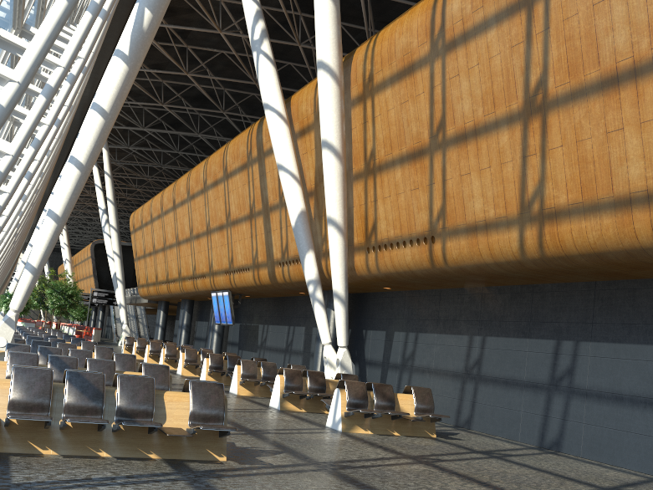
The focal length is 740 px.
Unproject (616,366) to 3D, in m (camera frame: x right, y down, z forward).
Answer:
(4.76, 2.00, 12.04)

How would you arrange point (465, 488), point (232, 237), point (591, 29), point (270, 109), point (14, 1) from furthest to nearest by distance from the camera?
point (232, 237) → point (270, 109) → point (591, 29) → point (14, 1) → point (465, 488)

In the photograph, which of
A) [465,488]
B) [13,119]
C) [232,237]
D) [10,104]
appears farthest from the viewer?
[232,237]

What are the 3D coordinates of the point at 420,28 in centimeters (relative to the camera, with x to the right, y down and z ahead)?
(175, -401, 1403)

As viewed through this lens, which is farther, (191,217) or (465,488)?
(191,217)

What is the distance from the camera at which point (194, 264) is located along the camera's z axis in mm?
31100

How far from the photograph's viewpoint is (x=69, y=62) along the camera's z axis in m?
8.14

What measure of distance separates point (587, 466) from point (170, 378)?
21.7 ft

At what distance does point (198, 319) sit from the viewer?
122 feet

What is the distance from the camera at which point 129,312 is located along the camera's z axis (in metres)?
58.3

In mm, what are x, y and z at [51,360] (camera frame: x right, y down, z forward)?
(-3975, 1673, 10509)

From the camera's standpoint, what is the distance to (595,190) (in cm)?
1039

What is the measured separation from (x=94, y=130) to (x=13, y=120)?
2.09 metres

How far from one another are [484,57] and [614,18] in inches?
108

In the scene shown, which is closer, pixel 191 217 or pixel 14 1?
pixel 14 1

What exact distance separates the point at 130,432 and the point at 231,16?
32.0 meters

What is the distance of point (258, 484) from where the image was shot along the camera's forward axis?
279 inches

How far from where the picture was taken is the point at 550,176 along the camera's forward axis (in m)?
11.2

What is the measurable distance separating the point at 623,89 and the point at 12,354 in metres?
9.07

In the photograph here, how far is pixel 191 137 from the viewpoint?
208 ft

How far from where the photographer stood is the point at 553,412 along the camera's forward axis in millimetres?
13151

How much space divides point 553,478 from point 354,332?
11526mm

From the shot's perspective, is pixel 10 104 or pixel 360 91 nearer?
pixel 10 104
